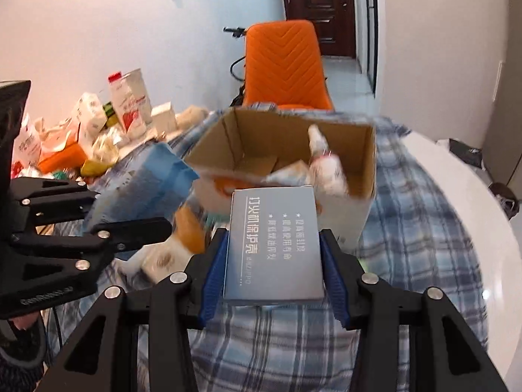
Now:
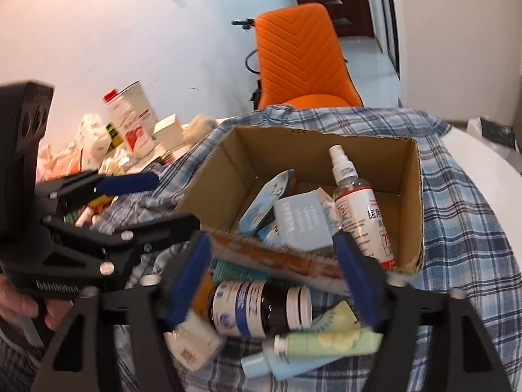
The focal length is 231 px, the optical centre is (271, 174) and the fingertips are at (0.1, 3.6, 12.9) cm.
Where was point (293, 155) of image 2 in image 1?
[276, 138]
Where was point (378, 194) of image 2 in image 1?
[345, 166]
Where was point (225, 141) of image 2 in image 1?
[223, 118]
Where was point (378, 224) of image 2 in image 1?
[342, 181]
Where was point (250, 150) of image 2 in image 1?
[241, 129]
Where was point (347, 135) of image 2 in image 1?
[322, 122]
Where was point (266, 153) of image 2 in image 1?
[254, 134]
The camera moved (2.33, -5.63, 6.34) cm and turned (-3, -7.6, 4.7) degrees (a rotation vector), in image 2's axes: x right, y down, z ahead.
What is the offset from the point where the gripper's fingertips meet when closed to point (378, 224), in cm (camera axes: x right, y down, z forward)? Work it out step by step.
Same point in image 1: (342, 181)
Lens distortion: too large to triangulate
Depth ≈ 17.8 cm
Right of the camera ≈ 9.2 cm
Down from the camera ≈ 4.3 cm
From the fingertips = (right, down, depth) - fingertips = (9.2, 4.3, 17.8) - (0.1, 3.6, 12.9) = (9.1, 0.7, 4.9) cm
Would the fingertips close on that exact spot? no
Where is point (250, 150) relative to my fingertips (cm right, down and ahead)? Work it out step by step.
Same point in image 1: (241, 129)
Lens distortion: small
With the camera's turn undone = (241, 129) rotated by (3, 7.6, -4.7) degrees = (268, 118)
Parallax in y = 118 - 150 = -32 px
Pixels from centre = 118 - 174 = -56 px
Depth = (focal length · move down - pixels from centre · move ahead) / parallax = (231 · (-5.63) - (-56) · 6.34) / (-32) = (-1300.53 - (-355.04)) / (-32) = -945.49 / (-32) = 29.5 cm
Right of the camera = (x - centre x) · depth / focal length = (250 - 271) · 29.5 / 231 = -2.7 cm
Down from the camera = (y - centre y) · depth / focal length = (150 - 174) · 29.5 / 231 = -3.1 cm
From the fingertips = (right, down, depth) - fingertips = (-2.7, -3.1, 29.5) - (0.1, 3.6, 12.9) = (-2.8, -6.7, 16.6) cm
Would the fingertips close on that exact spot? no
